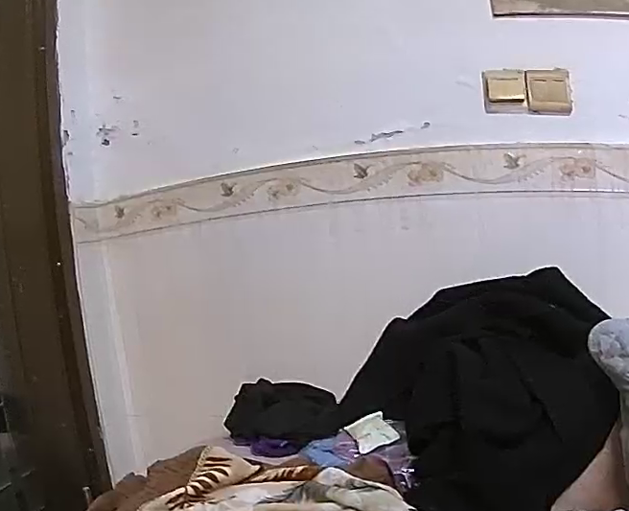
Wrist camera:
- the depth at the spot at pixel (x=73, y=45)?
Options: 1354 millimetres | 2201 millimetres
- 1354 millimetres
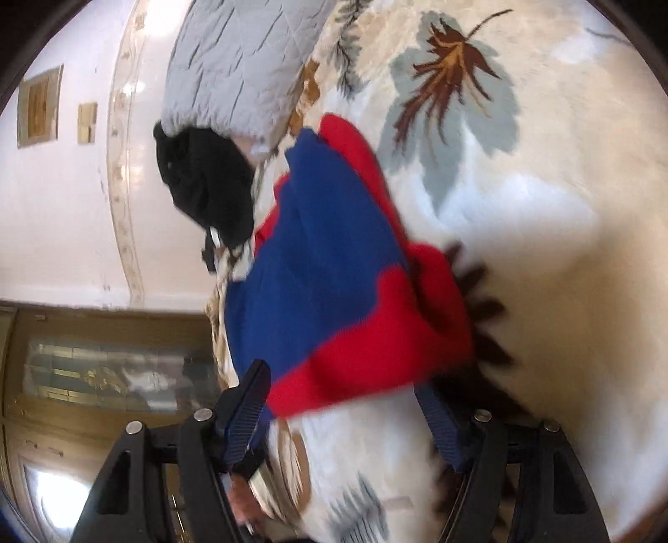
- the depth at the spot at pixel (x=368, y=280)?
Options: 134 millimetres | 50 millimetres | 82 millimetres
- 134 millimetres
